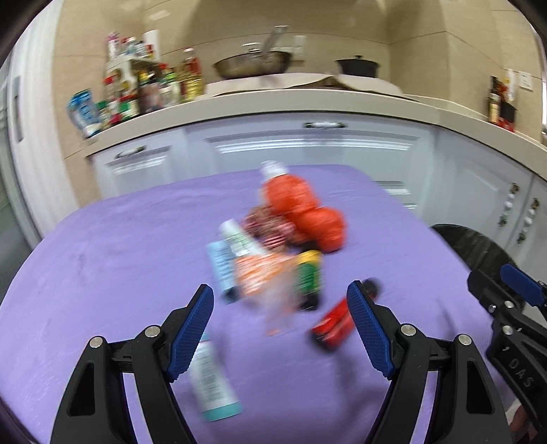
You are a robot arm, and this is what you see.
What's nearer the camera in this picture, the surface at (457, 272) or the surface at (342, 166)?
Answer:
the surface at (457, 272)
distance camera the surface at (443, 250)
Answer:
about 204 millimetres
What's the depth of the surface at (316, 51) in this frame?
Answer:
about 848 millimetres
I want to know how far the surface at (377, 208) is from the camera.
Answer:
about 291 millimetres
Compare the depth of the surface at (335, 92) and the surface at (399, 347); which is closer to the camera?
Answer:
the surface at (399, 347)
